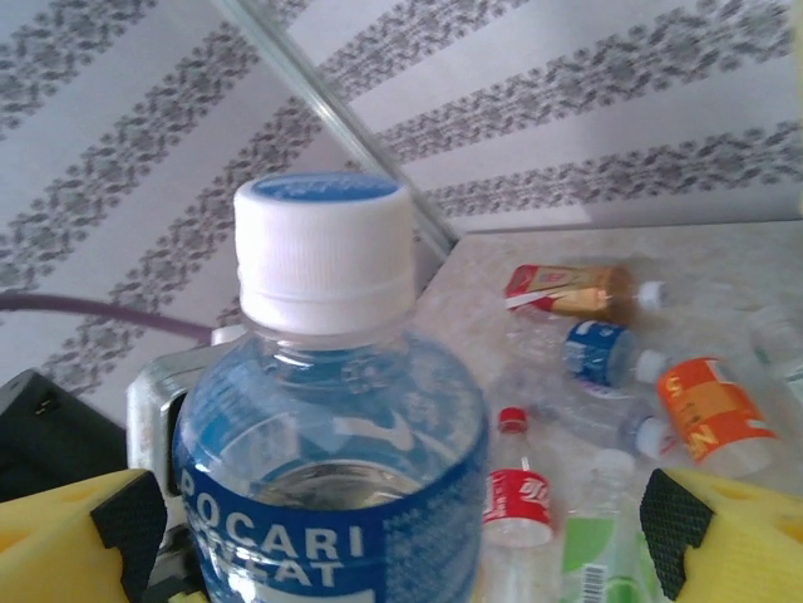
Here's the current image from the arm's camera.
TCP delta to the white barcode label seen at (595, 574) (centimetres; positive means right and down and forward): (13.7, 24.8, 16.0)
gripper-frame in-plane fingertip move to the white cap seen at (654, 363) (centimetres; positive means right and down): (23.4, 17.2)
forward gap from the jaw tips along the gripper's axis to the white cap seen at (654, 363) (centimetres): 31.6
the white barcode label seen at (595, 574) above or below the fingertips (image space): below
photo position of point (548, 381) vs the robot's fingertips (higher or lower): higher
